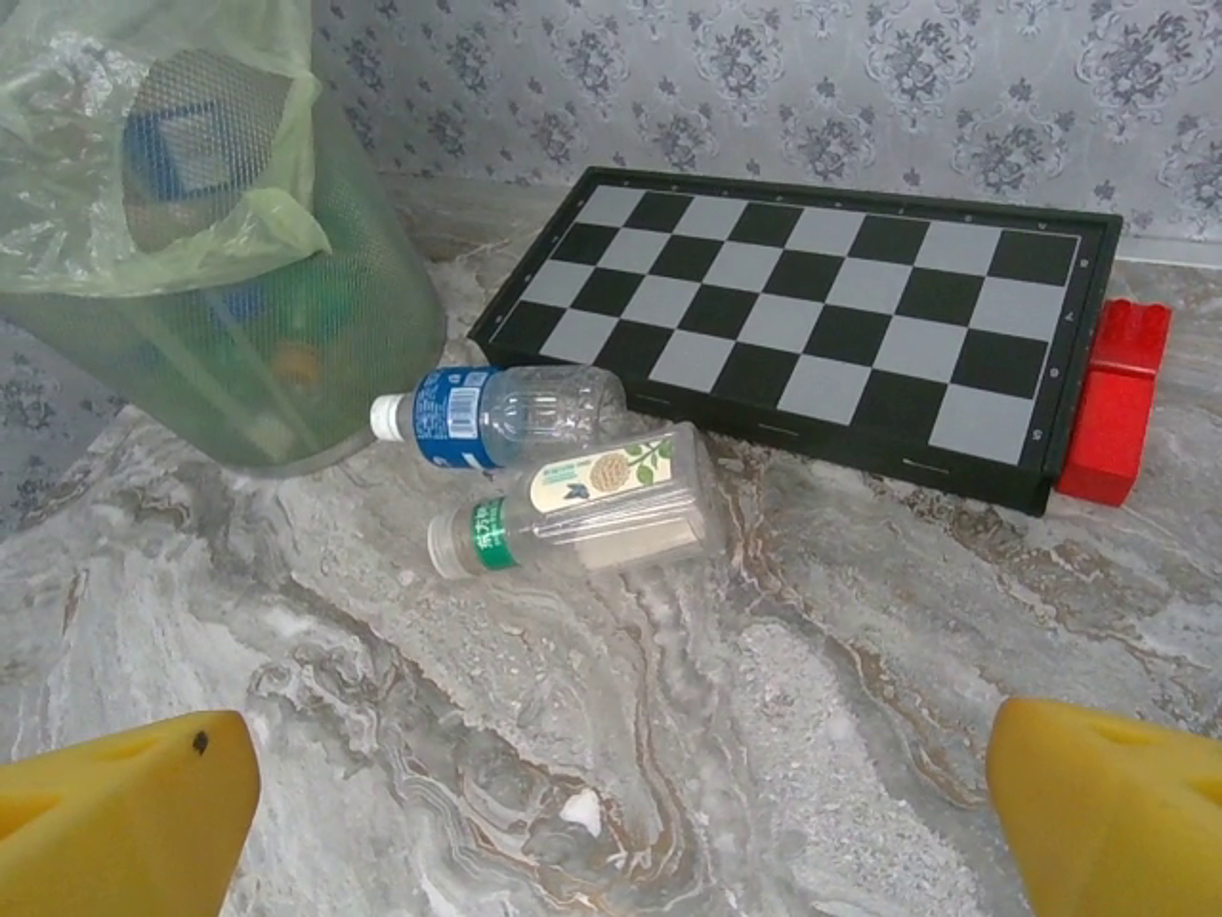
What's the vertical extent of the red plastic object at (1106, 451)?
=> approx. 0.031 m
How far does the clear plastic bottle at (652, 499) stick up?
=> approx. 0.065 m
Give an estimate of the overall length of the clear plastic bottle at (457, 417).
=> approx. 0.167 m
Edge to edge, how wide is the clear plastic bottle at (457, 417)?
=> approx. 0.058 m
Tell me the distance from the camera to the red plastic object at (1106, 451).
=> approx. 0.354 m
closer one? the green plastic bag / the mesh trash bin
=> the green plastic bag
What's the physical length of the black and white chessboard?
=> approx. 0.355 m
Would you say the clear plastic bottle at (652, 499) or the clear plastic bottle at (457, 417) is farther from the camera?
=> the clear plastic bottle at (457, 417)
